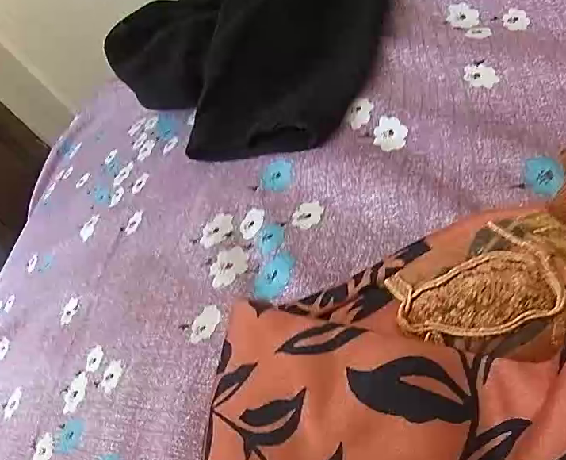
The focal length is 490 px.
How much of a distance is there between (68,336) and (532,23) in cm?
36.1

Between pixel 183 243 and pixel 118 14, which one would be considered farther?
pixel 118 14

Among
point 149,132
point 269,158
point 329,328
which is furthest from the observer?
point 149,132

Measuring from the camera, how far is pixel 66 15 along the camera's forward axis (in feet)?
2.635

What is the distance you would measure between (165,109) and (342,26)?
181 mm

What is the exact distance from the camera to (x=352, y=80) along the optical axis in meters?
0.301

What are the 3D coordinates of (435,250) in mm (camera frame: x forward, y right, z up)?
(165, 53, -6)

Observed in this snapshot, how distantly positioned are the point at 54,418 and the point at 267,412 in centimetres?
18.4

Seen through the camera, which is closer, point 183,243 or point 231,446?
point 231,446

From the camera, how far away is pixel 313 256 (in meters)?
0.224

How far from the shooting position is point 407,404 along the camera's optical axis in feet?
0.406

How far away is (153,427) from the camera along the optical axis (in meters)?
0.203

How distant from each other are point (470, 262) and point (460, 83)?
14.9cm

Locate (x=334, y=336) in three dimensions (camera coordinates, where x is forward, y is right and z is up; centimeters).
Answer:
(15.2, 1.7, -3.4)

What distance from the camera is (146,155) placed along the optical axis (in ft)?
1.364

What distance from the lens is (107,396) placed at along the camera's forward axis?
238mm

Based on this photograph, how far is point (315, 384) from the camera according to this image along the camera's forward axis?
142 mm
